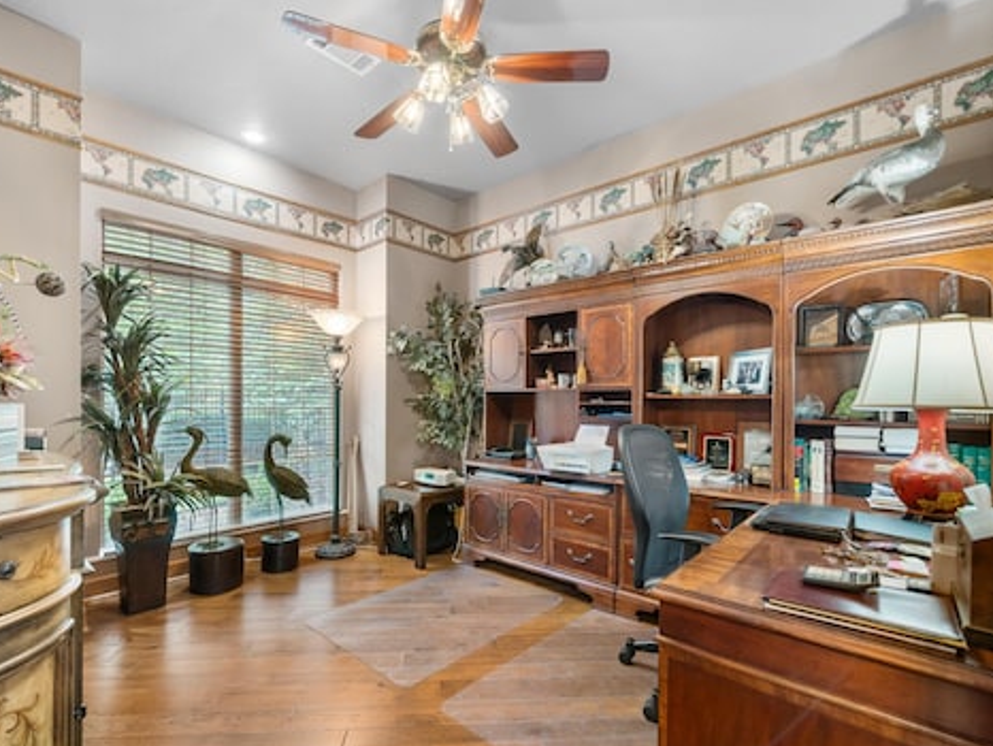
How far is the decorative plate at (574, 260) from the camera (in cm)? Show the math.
Edge pixels: (557, 262), (596, 262)
Actual span ≈ 26.7 cm
Span in the image = 596 - 557 = 39 px
Focal length ≈ 500 px
Depth = focal length × actual span / span in the image = 500 × 26.7 / 39 = 342.3 cm
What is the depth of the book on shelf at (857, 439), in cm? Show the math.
Edge pixels: (833, 438), (880, 440)
Actual span ≈ 22.7 cm
Span in the image = √((880 - 833)² + (440 - 438)²) = 47 px
Depth = focal length × actual span / span in the image = 500 × 22.7 / 47 = 241.5 cm
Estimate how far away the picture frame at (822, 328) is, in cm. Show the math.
Edge pixels: (797, 326), (842, 326)
Actual span ≈ 22.8 cm
Span in the image = 842 - 797 = 45 px
Depth = focal length × actual span / span in the image = 500 × 22.8 / 45 = 253.3 cm
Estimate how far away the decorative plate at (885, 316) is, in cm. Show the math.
Edge pixels: (846, 338), (923, 303)
Actual span ≈ 40.4 cm
Span in the image = √((923 - 846)² + (338 - 303)²) = 85 px
Depth = focal length × actual span / span in the image = 500 × 40.4 / 85 = 237.6 cm
